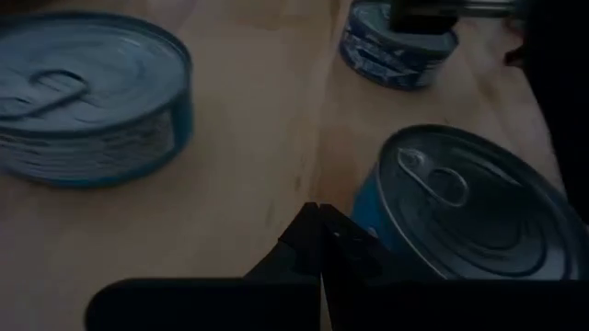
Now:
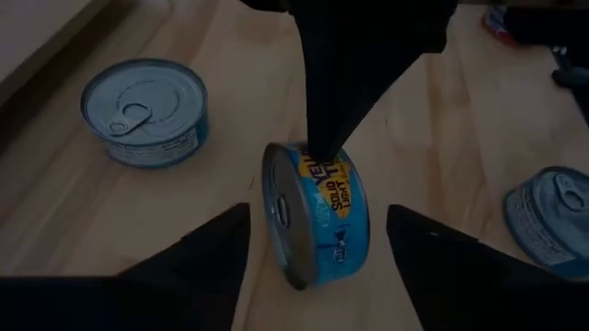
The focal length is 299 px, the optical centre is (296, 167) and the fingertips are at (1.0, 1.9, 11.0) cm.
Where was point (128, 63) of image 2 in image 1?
[58, 19]
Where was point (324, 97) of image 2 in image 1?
out of view
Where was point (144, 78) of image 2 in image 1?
[85, 39]
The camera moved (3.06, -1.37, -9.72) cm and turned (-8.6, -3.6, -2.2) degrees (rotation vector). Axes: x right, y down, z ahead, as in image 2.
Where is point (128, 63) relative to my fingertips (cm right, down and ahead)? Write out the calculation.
Same point in image 1: (58, 19)
Lens distortion: small
Corrected for the turn = (58, 19) rotated by (8.6, 3.6, 2.2) degrees = (74, -42)
Disparity in y = -42 - 63 = -105 px
Pixels from centre = -42 - 167 = -209 px
Depth = (focal length × move down - pixels from centre × move ahead) / disparity = (299 × (-1.37) - (-209) × (-9.72)) / (-105) = (-409.63 - 2031.48) / (-105) = -2441.11 / (-105) = 23.2 cm
Right of the camera ≈ -13.2 cm
Down from the camera ≈ -8.2 cm
From the fingertips = (right, down, depth) - fingertips = (-13.2, -8.2, 23.2) - (1.0, 1.9, 11.0) = (-14.2, -10.1, 12.2) cm
Between the fingers? no
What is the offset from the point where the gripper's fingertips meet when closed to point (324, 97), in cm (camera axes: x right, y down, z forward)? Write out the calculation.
Same point in image 1: out of view, so can't triangulate
Depth by eye ≈ 13.3 cm
Right of the camera = (x - centre x) × depth / focal length = (324 - 296) × 13.3 / 299 = 1.2 cm
Down from the camera = (y - centre y) × depth / focal length = (97 - 167) × 13.3 / 299 = -3.1 cm
From the fingertips = (right, down, depth) - fingertips = (1.2, -3.1, 13.3) - (1.0, 1.9, 11.0) = (0.2, -5.0, 2.3) cm
Between the fingers? no
